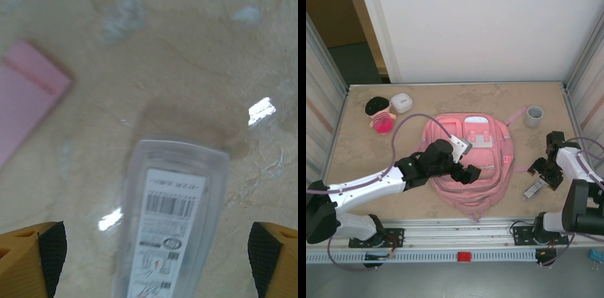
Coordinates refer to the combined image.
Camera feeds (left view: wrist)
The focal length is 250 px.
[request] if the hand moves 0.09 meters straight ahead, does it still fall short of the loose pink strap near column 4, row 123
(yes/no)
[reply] no
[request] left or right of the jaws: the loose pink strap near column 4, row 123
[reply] left
